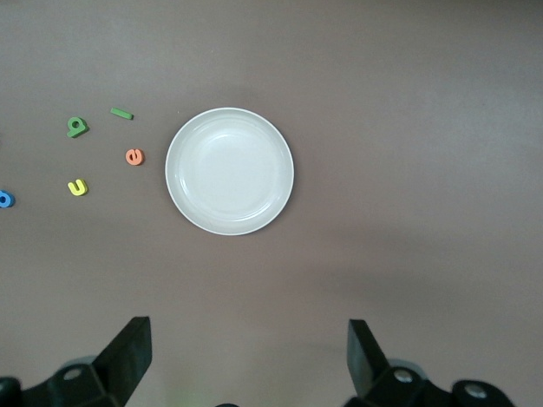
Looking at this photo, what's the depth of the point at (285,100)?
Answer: about 0.523 m
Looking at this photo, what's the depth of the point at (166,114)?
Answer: about 0.528 m
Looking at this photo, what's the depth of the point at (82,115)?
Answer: about 0.528 m
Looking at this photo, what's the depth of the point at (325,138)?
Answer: about 0.535 m
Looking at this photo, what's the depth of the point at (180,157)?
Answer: about 0.529 m
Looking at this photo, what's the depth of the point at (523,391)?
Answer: about 0.630 m
